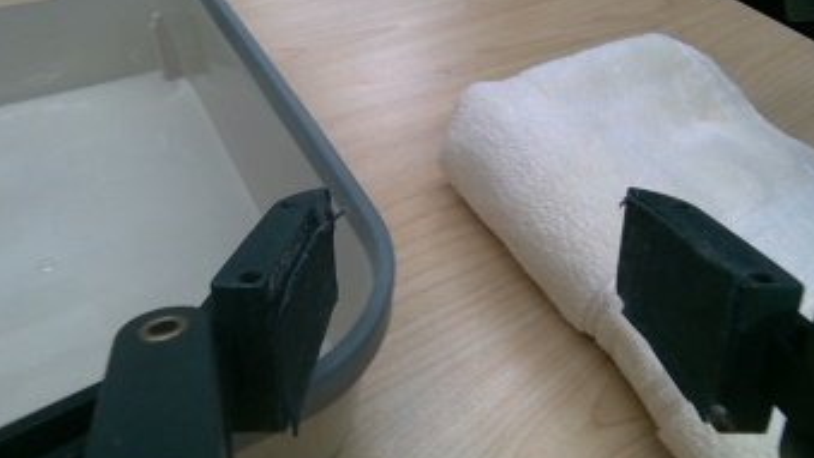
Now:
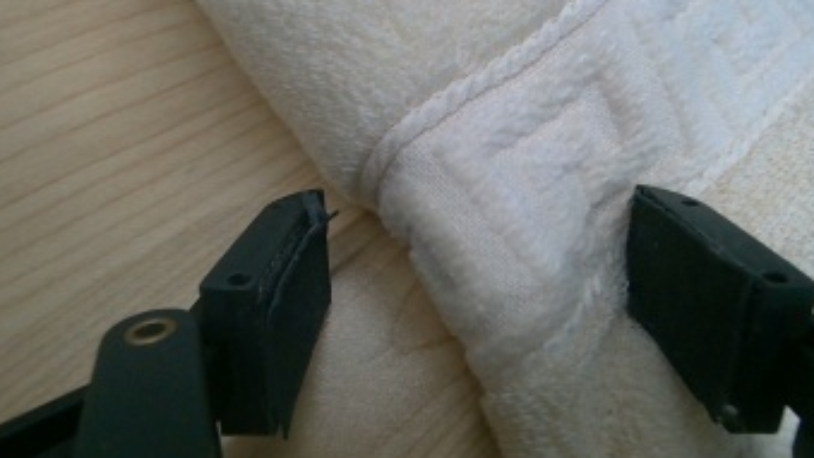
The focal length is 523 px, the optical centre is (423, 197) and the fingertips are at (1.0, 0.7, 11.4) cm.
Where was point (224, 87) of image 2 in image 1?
[493, 272]
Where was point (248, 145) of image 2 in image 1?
[509, 305]
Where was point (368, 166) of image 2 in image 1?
[592, 307]
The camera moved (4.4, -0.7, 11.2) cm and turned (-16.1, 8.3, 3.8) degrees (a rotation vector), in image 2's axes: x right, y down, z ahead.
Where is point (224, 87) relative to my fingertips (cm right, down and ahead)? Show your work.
In image 1: (493, 272)
Lens distortion: small
With the camera's turn undone = (493, 272) rotated by (16.1, -8.3, -3.8) degrees = (416, 122)
Parallax in x = 416 - 224 = 192 px
Pixels from centre = 416 - 423 = -7 px
Depth = (focal length * move right - pixels from centre * move ahead) / parallax = (523 * 4.4 - (-7) * 11.2) / 192 = (2301.2 - (-78.4)) / 192 = 2379.6 / 192 = 12.4 cm
Right of the camera = (x - centre x) * depth / focal length = (224 - 423) * 12.4 / 523 = -4.7 cm
Down from the camera = (y - centre y) * depth / focal length = (87 - 197) * 12.4 / 523 = -2.6 cm
Offset = (right, down, depth) - fingertips = (-4.7, -2.6, 12.4) - (1.0, 0.7, 11.4) = (-5.7, -3.3, 1.0) cm
Between the fingers? no
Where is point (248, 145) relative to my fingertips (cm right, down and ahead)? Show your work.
In image 1: (509, 305)
Lens distortion: small
With the camera's turn undone = (509, 305) rotated by (16.1, -8.3, -3.8) degrees = (433, 153)
Parallax in x = 433 - 248 = 185 px
Pixels from centre = 433 - 423 = 10 px
Depth = (focal length * move right - pixels from centre * move ahead) / parallax = (523 * 4.4 - 10 * 11.2) / 185 = (2301.2 - 112) / 185 = 2189.2 / 185 = 11.8 cm
Right of the camera = (x - centre x) * depth / focal length = (248 - 423) * 11.8 / 523 = -3.9 cm
Down from the camera = (y - centre y) * depth / focal length = (145 - 197) * 11.8 / 523 = -1.2 cm
Offset = (right, down, depth) - fingertips = (-3.9, -1.2, 11.8) - (1.0, 0.7, 11.4) = (-4.9, -1.9, 0.4) cm
Between the fingers? maybe
